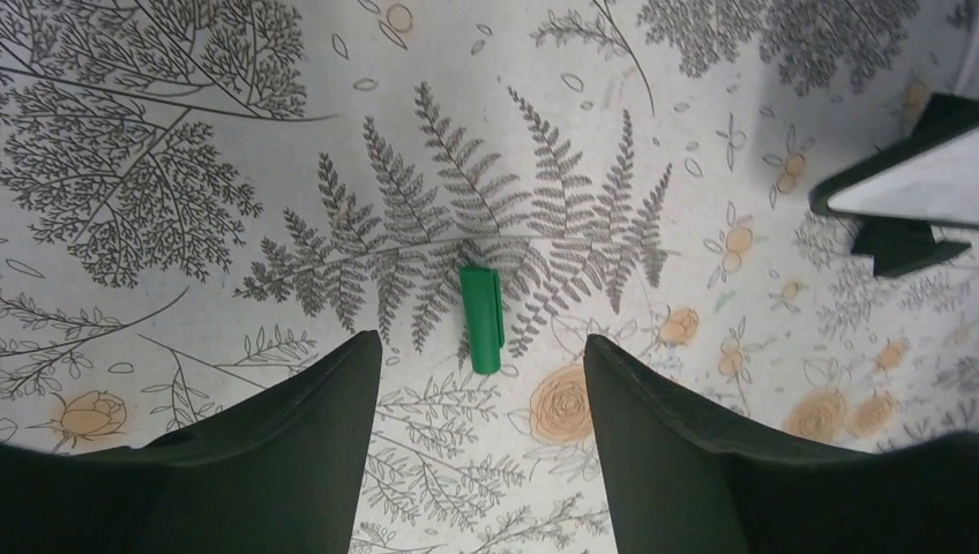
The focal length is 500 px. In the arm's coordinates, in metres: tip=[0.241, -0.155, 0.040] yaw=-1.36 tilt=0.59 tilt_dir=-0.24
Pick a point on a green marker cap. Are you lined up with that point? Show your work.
Green marker cap: at (480, 279)
Spot straight below the gripper: (463, 310)
Error right in the picture ≈ 0.005 m
Error up in the picture ≈ 0.011 m
Picture right, in the arm's axes = (cos(yaw), sin(yaw)) = (cos(-1.36), sin(-1.36)) = (0.209, -0.978)
Picture up, in the arm's axes = (-sin(yaw), cos(yaw)) = (0.978, 0.209)
Move = error right · picture right + error up · picture up = 0.005 · (0.209, -0.978) + 0.011 · (0.978, 0.209) = (0.012, -0.003) m
Target = tip + move = (0.241, -0.155) + (0.012, -0.003) = (0.253, -0.158) m
Length of the move = √(0.012² + (-0.003)²) = 0.012 m
Lined up (within 0.02 m)? 0.012 < 0.02, so yes
